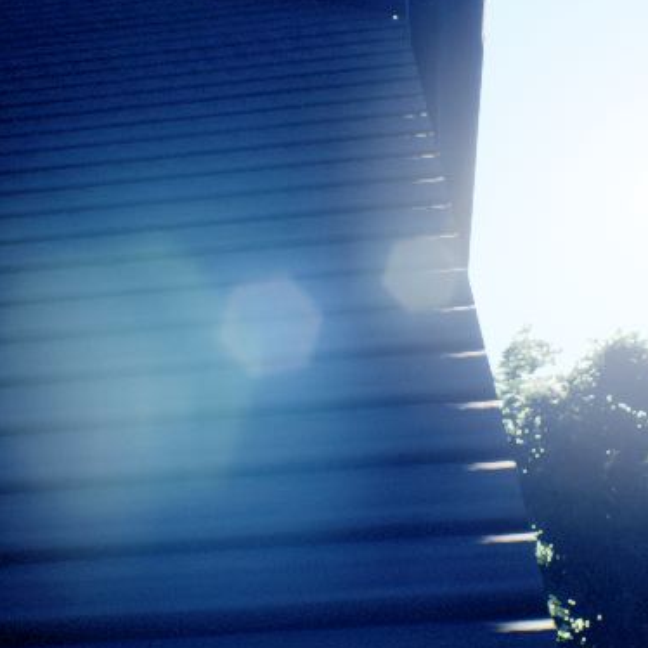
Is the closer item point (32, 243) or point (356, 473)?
point (356, 473)

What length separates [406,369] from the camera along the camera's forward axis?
151 cm

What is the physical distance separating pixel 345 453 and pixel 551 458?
124ft

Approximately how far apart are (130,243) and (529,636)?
1719mm

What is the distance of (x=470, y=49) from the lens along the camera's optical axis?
9.99 feet

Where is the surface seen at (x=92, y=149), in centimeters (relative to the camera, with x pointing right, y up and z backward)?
(-104, 80, -256)

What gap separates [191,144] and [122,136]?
38 centimetres

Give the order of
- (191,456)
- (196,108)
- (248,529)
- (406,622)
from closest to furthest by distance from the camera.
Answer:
(406,622), (248,529), (191,456), (196,108)

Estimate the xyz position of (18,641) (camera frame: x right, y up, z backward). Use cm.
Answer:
(-62, -65, -121)

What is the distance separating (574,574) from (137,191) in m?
37.8

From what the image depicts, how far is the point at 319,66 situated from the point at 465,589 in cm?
257

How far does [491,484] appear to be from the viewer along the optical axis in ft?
4.18

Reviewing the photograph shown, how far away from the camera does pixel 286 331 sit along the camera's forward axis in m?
1.67

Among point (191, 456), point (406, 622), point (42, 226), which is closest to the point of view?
point (406, 622)

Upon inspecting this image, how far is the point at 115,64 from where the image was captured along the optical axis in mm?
3191

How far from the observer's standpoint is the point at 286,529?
128 centimetres

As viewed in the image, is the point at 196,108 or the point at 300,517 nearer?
the point at 300,517

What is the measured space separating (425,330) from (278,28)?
2.52 m

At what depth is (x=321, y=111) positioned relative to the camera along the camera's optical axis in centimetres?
253

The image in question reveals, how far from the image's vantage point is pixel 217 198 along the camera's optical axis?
2.17 meters

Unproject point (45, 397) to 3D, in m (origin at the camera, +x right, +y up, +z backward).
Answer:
(-0.78, -0.20, -1.63)

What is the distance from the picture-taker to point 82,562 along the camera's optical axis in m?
1.30

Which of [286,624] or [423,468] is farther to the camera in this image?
[423,468]
